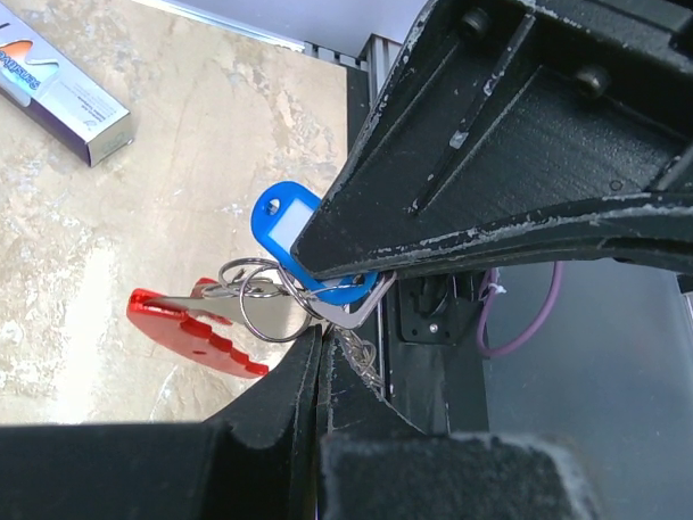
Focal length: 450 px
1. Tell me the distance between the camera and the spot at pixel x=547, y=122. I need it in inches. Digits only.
3.8
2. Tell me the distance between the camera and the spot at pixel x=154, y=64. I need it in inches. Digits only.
17.5
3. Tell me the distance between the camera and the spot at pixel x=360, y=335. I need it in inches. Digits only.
17.3
